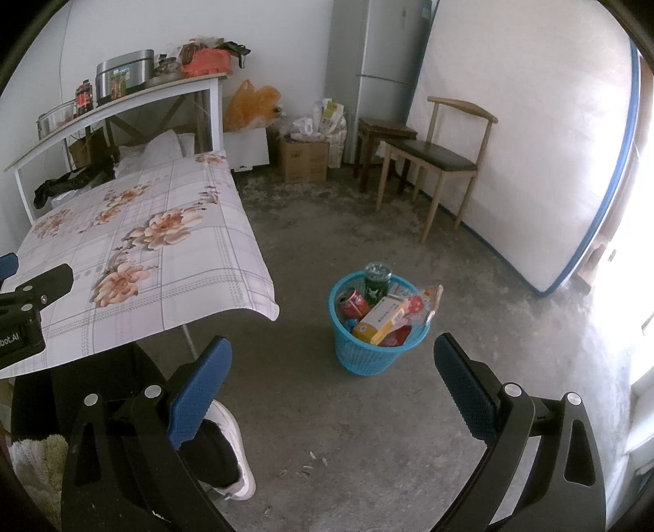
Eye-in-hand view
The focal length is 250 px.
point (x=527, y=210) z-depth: 951 mm
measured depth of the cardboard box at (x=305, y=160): 1447 mm
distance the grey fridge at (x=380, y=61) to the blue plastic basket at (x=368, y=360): 1814 mm
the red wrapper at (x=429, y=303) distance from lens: 553 mm
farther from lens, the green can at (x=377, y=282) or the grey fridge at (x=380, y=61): the grey fridge
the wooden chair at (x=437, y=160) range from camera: 950 mm
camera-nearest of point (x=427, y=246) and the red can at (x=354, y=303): the red can at (x=354, y=303)
